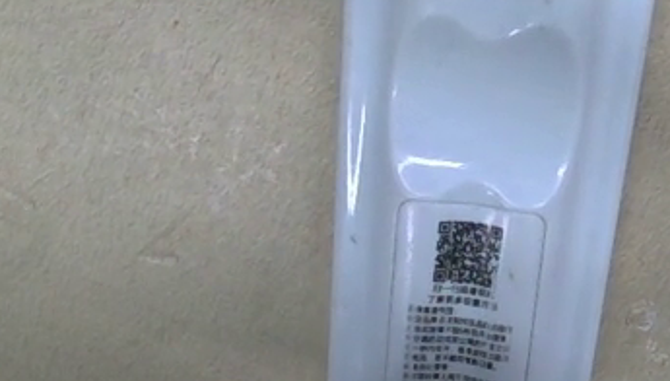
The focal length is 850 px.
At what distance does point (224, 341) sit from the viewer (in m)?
0.178

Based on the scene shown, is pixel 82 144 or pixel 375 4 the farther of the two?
pixel 82 144

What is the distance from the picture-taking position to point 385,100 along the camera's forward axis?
13.8cm

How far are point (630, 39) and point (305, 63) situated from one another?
59 millimetres

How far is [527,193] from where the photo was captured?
0.443 ft

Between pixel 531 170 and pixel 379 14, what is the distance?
34 millimetres

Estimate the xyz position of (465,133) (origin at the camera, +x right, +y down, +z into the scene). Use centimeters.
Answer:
(2.1, -0.9, 13.5)

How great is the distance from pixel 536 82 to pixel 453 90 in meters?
0.013

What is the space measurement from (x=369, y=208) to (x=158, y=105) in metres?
0.050

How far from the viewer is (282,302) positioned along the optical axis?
17.3cm

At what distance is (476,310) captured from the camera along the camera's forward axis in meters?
0.141

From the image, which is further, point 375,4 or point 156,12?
point 156,12

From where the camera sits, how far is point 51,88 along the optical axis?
17.2cm

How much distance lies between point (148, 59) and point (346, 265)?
54 mm

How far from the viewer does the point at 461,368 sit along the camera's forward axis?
0.143 m

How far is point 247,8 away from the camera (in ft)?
0.524

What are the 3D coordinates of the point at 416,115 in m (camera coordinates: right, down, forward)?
(0.013, -0.012, 0.136)

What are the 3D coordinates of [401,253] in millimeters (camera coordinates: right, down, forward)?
(11, 11, 141)

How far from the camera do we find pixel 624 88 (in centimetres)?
13.2

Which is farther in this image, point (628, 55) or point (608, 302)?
point (608, 302)

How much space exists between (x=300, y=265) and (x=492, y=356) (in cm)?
4.6
